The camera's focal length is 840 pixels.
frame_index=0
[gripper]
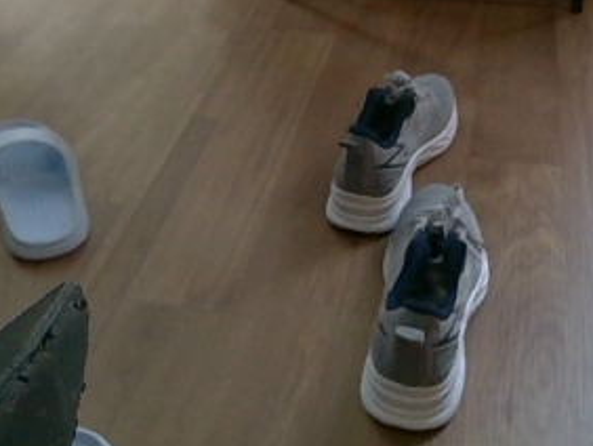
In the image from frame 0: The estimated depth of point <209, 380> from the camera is 0.765 m.
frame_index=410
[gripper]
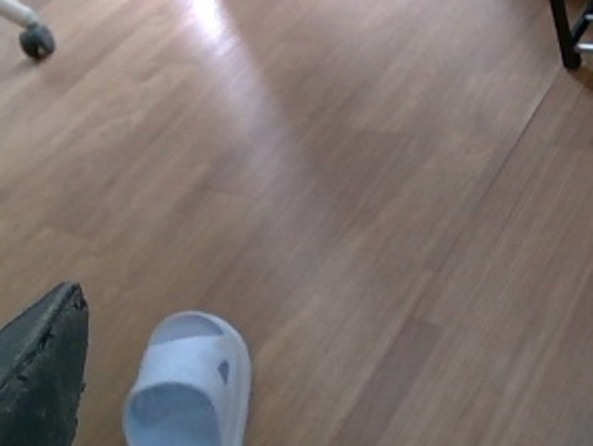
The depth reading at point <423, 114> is 0.995 m.
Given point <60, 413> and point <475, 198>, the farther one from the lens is point <475, 198>.
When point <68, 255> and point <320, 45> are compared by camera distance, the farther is point <320, 45>.
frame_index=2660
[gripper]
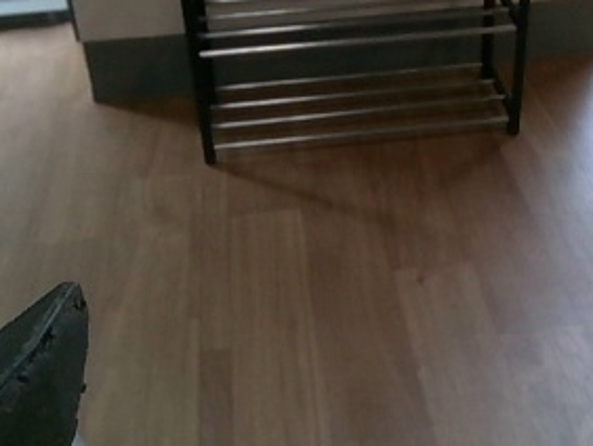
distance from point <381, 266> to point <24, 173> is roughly 0.483 m
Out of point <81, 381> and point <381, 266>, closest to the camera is point <81, 381>.
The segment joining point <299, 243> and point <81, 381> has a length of 0.831 m.
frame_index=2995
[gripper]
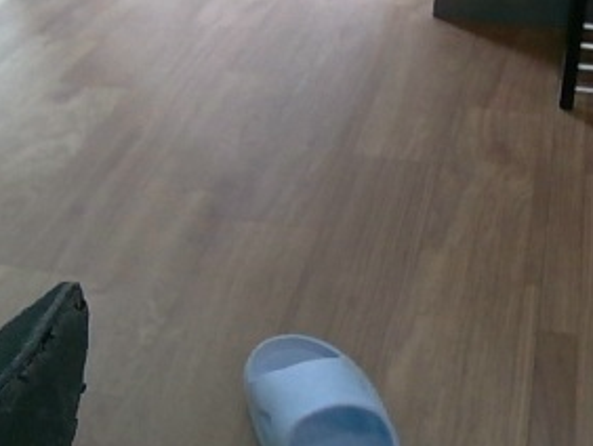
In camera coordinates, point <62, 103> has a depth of 1.125 m.
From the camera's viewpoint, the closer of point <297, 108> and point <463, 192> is point <463, 192>.
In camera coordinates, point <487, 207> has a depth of 0.904 m.
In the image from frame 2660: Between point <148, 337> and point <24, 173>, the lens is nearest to point <148, 337>.
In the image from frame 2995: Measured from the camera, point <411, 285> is 0.821 m away.
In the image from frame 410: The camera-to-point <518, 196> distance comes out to 0.836 m.
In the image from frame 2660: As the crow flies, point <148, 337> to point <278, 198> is 0.243 m.
